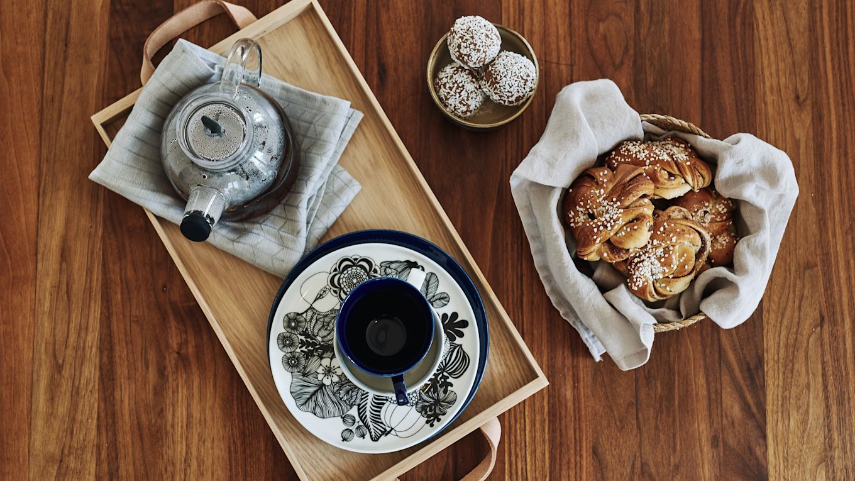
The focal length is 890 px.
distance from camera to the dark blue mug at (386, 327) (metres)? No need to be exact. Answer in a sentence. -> From the lens, the dark blue mug at (386, 327) is about 0.76 metres away.
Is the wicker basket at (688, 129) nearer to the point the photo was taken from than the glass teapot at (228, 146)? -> No
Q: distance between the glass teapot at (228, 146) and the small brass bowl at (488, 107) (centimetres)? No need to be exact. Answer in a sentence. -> Taking depth into account, the glass teapot at (228, 146) and the small brass bowl at (488, 107) are 28 centimetres apart.
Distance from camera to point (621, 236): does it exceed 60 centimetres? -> Yes
